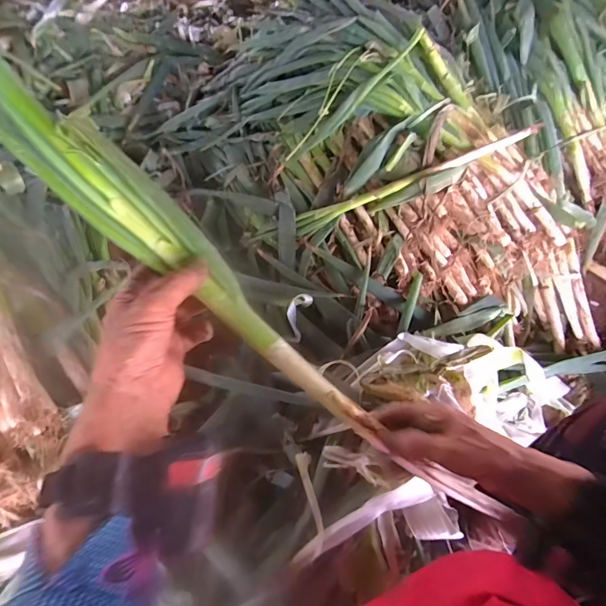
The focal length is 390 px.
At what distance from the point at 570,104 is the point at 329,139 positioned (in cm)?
65.5

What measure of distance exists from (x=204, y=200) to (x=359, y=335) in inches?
25.21

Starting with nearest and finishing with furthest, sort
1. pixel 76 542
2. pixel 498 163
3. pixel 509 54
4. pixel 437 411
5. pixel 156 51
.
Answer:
1. pixel 76 542
2. pixel 437 411
3. pixel 498 163
4. pixel 509 54
5. pixel 156 51

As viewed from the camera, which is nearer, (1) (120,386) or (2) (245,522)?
(1) (120,386)

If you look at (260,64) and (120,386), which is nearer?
(120,386)

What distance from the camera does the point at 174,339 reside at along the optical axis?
33.0 centimetres

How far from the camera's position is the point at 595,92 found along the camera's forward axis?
106.0 cm

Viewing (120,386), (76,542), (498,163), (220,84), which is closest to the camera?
(76,542)

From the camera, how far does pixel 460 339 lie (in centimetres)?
88.7

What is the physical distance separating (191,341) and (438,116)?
0.82m

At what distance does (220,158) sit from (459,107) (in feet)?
2.21

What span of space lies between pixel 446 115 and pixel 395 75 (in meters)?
0.15

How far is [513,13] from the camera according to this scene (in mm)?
1060

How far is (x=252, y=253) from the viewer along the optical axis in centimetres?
102.5

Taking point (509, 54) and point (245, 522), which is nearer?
point (245, 522)

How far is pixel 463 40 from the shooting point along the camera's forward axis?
41.79 inches

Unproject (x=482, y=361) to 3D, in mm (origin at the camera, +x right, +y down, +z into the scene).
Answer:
(368, 121, 810)

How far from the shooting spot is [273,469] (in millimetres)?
710

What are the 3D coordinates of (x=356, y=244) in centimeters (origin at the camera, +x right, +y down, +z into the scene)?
(13.0, -14.1, 95.6)

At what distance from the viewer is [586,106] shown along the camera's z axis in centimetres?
105.5

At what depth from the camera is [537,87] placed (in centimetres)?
104.1

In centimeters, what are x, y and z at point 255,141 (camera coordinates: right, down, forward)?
(-13.7, -46.2, 112.9)

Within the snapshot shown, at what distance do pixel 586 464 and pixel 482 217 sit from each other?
0.63 metres
